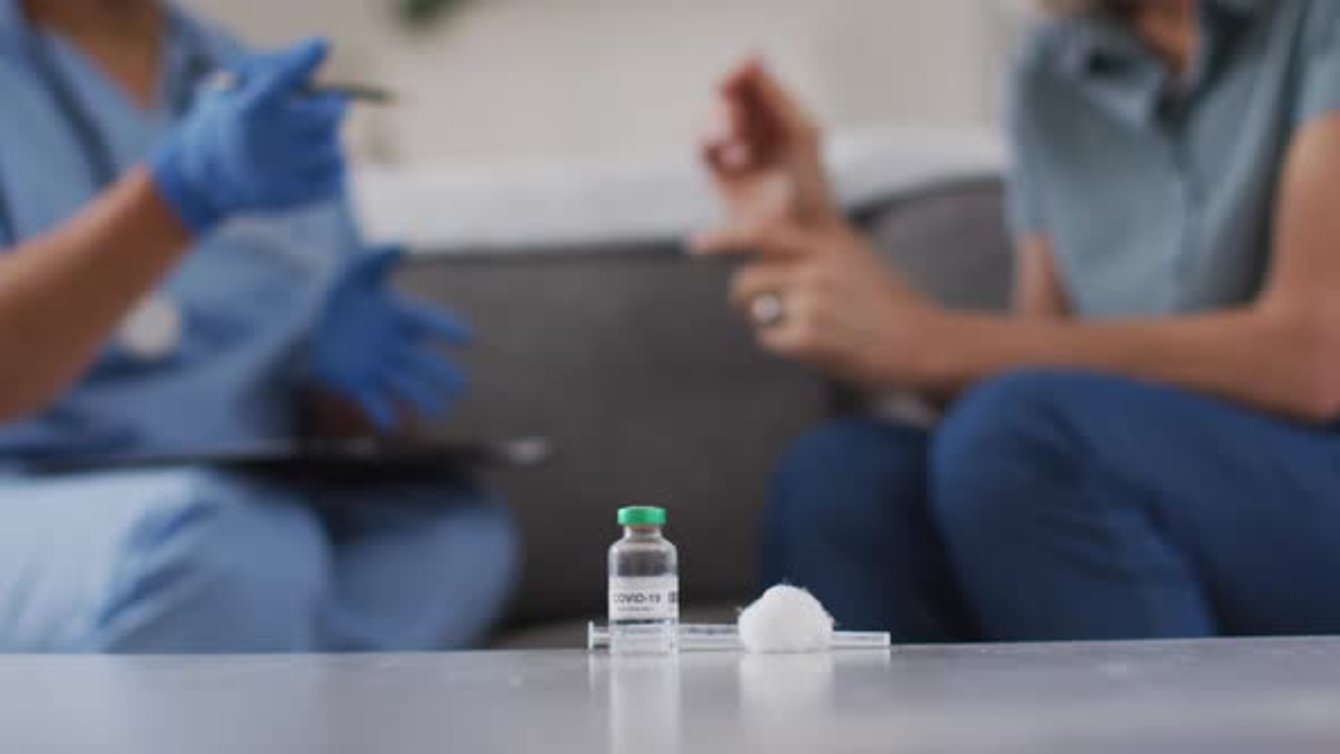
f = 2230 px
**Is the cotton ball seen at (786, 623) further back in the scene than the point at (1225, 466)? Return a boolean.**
False

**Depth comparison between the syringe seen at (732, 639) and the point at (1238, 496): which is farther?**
The point at (1238, 496).

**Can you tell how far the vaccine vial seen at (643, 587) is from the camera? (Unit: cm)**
83.5 centimeters.

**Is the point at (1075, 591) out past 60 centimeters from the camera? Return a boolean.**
True

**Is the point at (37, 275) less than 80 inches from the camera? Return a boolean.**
True

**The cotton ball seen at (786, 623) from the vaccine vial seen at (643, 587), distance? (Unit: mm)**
55 millimeters.

